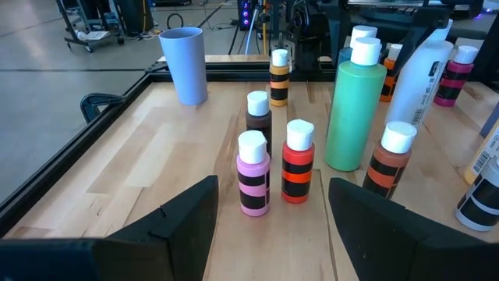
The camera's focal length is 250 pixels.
- Of the two, the green paint bottle at (361, 73) and the pink bottle at (460, 66), which one is farther back?
- the pink bottle
- 4 centimetres: is the white cap at (300, 128) wider than that?
- no
- Before I do anything, I need to know how wide the green paint bottle at (361, 73) is. No need to be exact. Don't use digits.
- five centimetres
- Determine the distance from the green paint bottle at (361, 73) to the white cap at (300, 128). No need to be exact. Don't use digits.
- nine centimetres
- What's the end-to-end length of the green paint bottle at (361, 73)? No need to be exact. Don't use digits.
- sixteen centimetres
